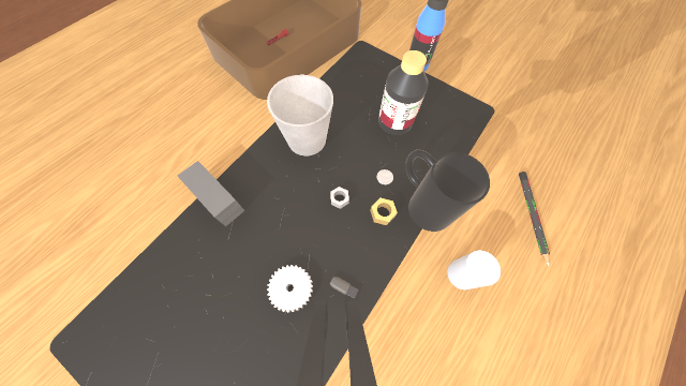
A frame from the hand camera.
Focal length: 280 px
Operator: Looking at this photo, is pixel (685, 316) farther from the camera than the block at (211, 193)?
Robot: yes
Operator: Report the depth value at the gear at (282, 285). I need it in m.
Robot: Estimated at 0.35 m.
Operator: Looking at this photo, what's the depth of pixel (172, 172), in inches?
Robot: Roughly 17 in from the viewpoint.
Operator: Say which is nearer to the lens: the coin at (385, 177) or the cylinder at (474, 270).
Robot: The cylinder is closer.
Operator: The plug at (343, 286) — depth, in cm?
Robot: The plug at (343, 286) sits about 35 cm away.
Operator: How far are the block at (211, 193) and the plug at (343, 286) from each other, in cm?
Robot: That's roughly 21 cm.
